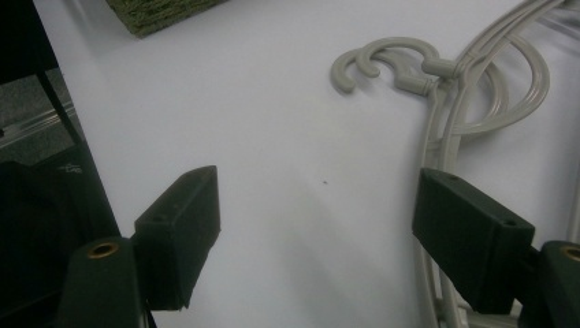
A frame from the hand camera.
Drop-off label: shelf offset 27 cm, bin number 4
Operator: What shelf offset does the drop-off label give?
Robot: The label gives a shelf offset of 27 cm.
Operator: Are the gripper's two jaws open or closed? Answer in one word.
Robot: Open
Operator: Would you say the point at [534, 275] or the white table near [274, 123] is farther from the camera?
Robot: The white table near [274, 123], I'd say.
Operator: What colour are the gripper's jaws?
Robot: The gripper's jaws are black.
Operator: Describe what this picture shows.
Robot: A gripper's two jaws are above a white table with some curved, light grey plastic pieces on the right and a green, grass-like object at the top edge.
